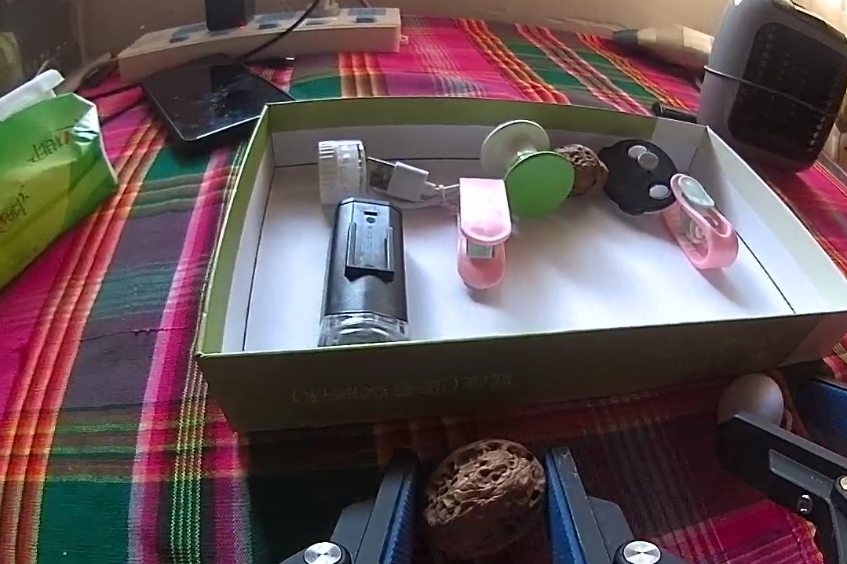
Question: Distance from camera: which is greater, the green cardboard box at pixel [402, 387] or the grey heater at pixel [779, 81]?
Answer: the grey heater

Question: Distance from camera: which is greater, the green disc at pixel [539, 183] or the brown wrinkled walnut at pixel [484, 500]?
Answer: the green disc

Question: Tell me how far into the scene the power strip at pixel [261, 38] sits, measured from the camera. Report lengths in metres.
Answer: 0.30 m

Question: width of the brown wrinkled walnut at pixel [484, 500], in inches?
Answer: 1 in

